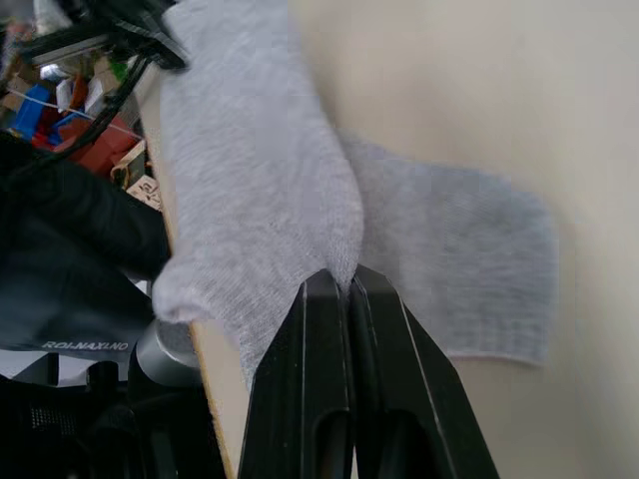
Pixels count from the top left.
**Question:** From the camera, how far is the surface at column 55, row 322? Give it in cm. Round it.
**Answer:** 59 centimetres

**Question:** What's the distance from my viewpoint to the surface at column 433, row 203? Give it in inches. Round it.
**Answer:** 6 inches

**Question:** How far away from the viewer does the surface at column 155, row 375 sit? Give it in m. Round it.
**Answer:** 0.36 metres

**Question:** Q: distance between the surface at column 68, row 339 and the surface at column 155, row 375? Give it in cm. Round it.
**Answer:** 36 centimetres

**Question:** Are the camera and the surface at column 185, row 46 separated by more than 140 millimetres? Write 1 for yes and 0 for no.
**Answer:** 1

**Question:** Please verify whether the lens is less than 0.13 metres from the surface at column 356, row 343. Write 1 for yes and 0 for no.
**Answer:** 1

